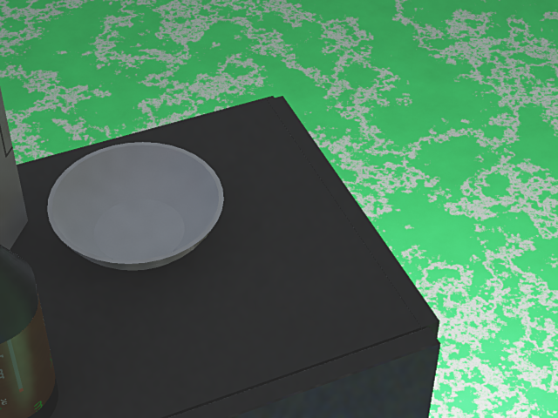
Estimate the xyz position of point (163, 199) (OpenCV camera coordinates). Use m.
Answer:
(-0.077, -0.006, 0.771)

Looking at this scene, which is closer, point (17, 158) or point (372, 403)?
point (372, 403)

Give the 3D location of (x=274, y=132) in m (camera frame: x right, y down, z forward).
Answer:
(-0.003, -0.055, 0.829)

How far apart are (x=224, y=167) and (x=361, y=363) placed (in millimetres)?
191

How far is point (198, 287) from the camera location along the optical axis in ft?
2.369

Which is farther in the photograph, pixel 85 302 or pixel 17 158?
pixel 17 158

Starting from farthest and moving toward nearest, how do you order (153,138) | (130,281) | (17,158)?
(17,158) → (153,138) → (130,281)

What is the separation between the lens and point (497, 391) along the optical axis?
1368 millimetres

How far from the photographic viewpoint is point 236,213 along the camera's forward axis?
0.770 metres

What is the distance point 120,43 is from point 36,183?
1.101 meters

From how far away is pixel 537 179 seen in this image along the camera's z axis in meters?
1.632

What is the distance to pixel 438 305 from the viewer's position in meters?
1.464

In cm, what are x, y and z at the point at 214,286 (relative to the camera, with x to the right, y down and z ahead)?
(-4.1, 4.9, 72.3)

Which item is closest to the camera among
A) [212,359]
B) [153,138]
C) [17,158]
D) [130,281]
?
[212,359]

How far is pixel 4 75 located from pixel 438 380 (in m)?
0.852

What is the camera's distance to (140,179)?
2.543 feet

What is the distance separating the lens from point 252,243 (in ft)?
2.461

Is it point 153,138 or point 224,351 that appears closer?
point 224,351

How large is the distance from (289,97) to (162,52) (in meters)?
0.231

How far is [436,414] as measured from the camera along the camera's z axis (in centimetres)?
134.4

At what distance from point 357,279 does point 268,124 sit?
0.532 feet

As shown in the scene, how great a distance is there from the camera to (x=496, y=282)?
1492 millimetres

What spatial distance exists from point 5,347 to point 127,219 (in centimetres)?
18.6
